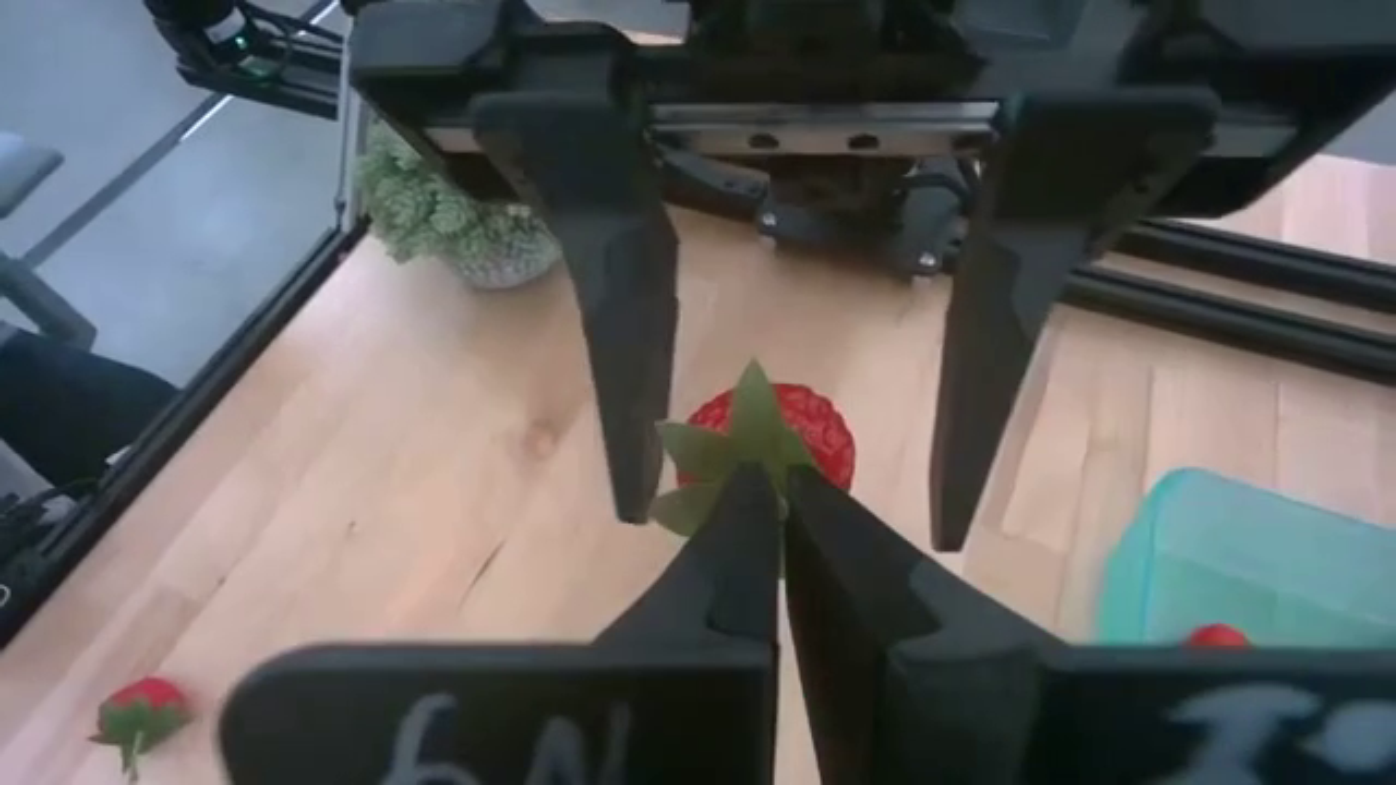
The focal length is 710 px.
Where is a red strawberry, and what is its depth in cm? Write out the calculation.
Position in the image: (142, 711)
Opposite edges: (113, 693), (161, 741)
Apparent size = √((161 − 113)² + (741 − 693)²) = 68 px
Physical size ≈ 3.2 cm
Distance = focal length × physical size ÷ apparent size = 710 × 3.2 ÷ 68 = 33.4 cm
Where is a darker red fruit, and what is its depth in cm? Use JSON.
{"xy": [812, 415], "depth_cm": 12.2}
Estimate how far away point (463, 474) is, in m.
0.42
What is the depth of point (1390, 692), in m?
0.03
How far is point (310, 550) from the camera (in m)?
0.40
